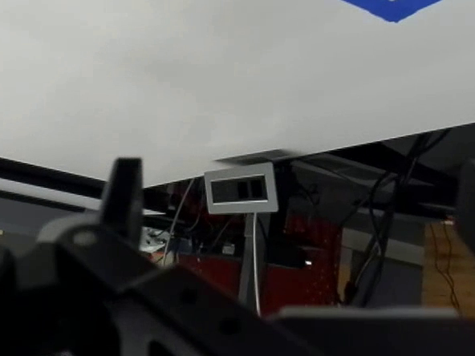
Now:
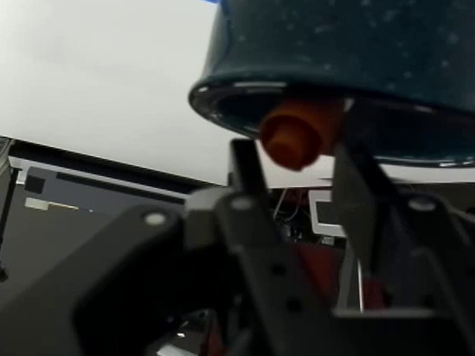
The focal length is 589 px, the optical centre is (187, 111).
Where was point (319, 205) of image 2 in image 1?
[215, 185]
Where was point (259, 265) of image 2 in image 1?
on the gripper
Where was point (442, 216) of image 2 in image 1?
on the gripper
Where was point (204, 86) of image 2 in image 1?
out of view
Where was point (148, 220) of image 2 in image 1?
on the gripper
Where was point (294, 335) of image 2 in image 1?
on the gripper
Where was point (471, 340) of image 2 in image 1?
on the gripper
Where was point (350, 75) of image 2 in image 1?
out of view
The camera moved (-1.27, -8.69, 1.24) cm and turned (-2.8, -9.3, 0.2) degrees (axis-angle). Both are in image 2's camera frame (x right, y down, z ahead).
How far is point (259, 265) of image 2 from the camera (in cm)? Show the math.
Same point in image 1: it moves with the camera, so can't triangulate
Depth by eye ≈ 9.8 cm
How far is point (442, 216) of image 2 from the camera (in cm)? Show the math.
Same point in image 1: it moves with the camera, so can't triangulate
Depth by eye ≈ 12.1 cm
